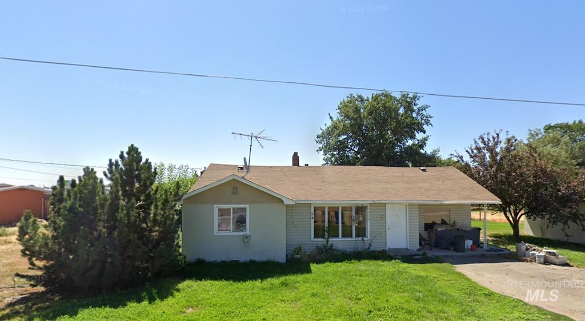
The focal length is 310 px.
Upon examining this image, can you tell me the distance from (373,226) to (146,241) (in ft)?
29.1

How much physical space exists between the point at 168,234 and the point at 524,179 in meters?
17.6

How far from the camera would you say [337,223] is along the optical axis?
13.2 metres

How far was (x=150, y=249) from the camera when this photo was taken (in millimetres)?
9109

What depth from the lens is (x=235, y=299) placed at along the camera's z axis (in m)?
7.43

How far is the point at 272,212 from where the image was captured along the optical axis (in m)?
11.6

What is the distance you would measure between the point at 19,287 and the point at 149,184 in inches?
177

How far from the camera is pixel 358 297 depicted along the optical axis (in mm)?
7484

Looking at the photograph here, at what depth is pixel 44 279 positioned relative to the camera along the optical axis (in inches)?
322

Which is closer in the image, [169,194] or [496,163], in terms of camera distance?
[169,194]

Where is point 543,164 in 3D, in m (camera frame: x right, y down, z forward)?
(13.40, 0.23, 16.75)

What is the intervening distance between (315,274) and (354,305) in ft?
8.65

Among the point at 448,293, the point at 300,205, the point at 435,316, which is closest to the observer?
the point at 435,316

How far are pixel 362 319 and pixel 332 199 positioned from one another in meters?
6.63

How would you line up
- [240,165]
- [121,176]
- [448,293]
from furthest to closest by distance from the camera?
[240,165] → [121,176] → [448,293]

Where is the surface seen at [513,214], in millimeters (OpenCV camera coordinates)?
(12735, 3106, 18016)

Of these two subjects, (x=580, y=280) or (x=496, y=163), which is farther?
(x=496, y=163)

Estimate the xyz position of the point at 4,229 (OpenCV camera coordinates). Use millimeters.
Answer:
(-18083, 4328, 19688)

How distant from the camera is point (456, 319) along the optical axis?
632 centimetres

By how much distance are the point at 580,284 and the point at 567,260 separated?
3.85m

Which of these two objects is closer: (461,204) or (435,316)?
(435,316)

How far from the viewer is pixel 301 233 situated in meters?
12.7

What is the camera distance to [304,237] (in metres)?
12.7
